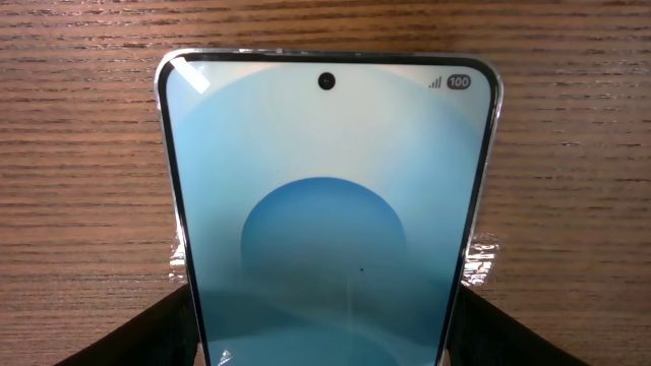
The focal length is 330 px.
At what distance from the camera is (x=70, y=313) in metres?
0.100

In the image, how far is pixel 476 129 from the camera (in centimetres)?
6.9

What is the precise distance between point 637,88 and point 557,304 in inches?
2.50

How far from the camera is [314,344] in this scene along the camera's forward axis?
91 millimetres

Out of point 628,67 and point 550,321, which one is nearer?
point 628,67

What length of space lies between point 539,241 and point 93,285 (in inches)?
5.08

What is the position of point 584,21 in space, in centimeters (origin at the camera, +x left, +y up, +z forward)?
(-5.6, 3.5, 7.0)

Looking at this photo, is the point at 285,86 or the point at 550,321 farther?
the point at 550,321

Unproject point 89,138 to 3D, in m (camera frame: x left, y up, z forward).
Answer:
(0.058, 0.011, 0.080)

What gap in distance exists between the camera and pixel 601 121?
0.078 metres

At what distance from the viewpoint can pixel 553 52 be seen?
73 millimetres

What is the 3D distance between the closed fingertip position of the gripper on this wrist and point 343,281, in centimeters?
1.6

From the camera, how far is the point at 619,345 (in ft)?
0.347

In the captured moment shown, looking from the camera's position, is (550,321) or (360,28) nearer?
(360,28)

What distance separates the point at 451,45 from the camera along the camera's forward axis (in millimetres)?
72

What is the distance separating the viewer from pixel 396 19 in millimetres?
70

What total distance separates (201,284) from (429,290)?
5.8cm

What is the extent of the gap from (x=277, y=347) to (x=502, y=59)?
9.2cm

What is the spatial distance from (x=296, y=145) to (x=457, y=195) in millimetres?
38

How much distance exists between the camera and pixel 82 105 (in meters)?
0.077

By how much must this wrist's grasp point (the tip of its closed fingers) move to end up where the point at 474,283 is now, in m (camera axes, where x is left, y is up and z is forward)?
(-0.044, 0.005, 0.001)

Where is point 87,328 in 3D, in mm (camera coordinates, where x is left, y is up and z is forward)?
(75, -46, 103)

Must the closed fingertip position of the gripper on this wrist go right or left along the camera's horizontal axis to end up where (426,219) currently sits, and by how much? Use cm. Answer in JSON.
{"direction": "right", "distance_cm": 2.4}
